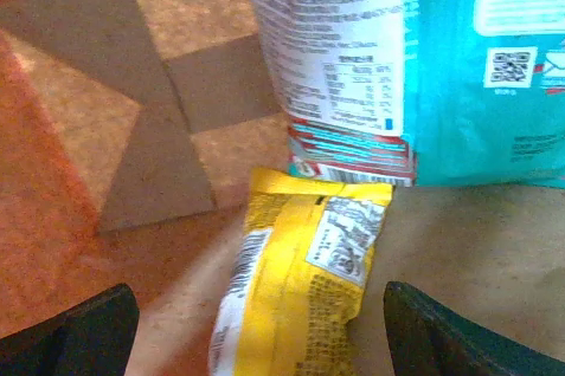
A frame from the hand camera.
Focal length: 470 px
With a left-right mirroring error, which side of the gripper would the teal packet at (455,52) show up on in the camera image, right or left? Left.
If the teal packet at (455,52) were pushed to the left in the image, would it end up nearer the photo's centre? Yes.
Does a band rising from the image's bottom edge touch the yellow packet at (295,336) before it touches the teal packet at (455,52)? Yes.
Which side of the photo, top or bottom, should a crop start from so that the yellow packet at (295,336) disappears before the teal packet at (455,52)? Bottom.
